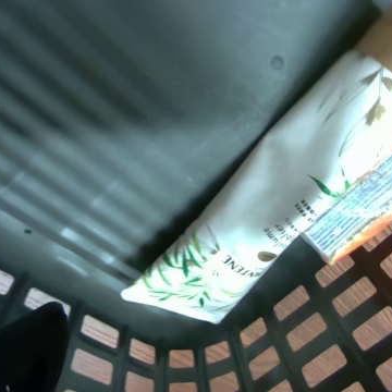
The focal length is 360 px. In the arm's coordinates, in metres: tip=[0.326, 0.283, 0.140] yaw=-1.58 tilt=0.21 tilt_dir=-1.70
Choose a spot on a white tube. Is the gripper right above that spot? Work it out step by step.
White tube: pixel (298, 186)
Spot straight below the gripper: (190, 159)
Error right in the picture ≈ 0.050 m
Error up in the picture ≈ -0.003 m
Picture right, in the arm's axes = (cos(yaw), sin(yaw)) = (cos(-1.58), sin(-1.58)) = (-0.009, -1.000)
Picture up, in the arm's axes = (-sin(yaw), cos(yaw)) = (1.000, -0.009)
Move = error right × picture right + error up × picture up = 0.050 × (-0.009, -1.000) + (-0.003) × (1.000, -0.009) = (-0.003, -0.050) m
Target = tip + move = (0.326, 0.283) + (-0.003, -0.050) = (0.323, 0.233) m
Distance to move = √((-0.003)² + (-0.050)²) = 0.050 m
Lined up (within 0.02 m)? 0.050 ≥ 0.02, so no
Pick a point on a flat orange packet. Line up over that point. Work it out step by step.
Flat orange packet: pixel (391, 186)
Spot straight below the gripper: (190, 159)
Error right in the picture ≈ 0.098 m
Error up in the picture ≈ -0.004 m
Picture right, in the arm's axes = (cos(yaw), sin(yaw)) = (cos(-1.58), sin(-1.58)) = (-0.009, -1.000)
Picture up, in the arm's axes = (-sin(yaw), cos(yaw)) = (1.000, -0.009)
Move = error right × picture right + error up × picture up = 0.098 × (-0.009, -1.000) + (-0.004) × (1.000, -0.009) = (-0.005, -0.098) m
Target = tip + move = (0.326, 0.283) + (-0.005, -0.098) = (0.321, 0.185) m
Distance to move = √((-0.005)² + (-0.098)²) = 0.098 m
Lined up already (within 0.02 m)? 0.098 ≥ 0.02, so no
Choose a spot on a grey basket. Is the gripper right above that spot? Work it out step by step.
Grey basket: pixel (48, 109)
Spot straight below the gripper: (190, 159)
Error right in the picture ≈ -0.068 m
Error up in the picture ≈ 0.031 m
Picture right, in the arm's axes = (cos(yaw), sin(yaw)) = (cos(-1.58), sin(-1.58)) = (-0.009, -1.000)
Picture up, in the arm's axes = (-sin(yaw), cos(yaw)) = (1.000, -0.009)
Move = error right × picture right + error up × picture up = -0.068 × (-0.009, -1.000) + 0.031 × (1.000, -0.009) = (0.032, 0.068) m
Target = tip + move = (0.326, 0.283) + (0.032, 0.068) = (0.358, 0.351) m
Distance to move = √(0.032² + 0.068²) = 0.075 m
Lined up (within 0.02 m)? 0.075 ≥ 0.02, so no
